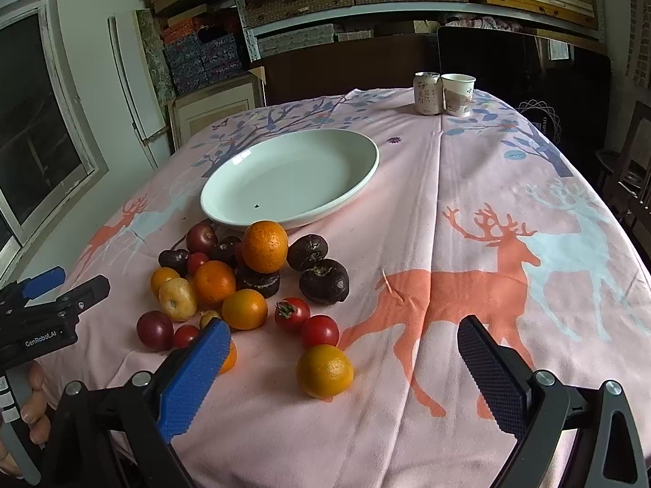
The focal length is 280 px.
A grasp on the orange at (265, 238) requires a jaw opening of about 40 mm.
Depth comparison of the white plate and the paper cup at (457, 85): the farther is the paper cup.
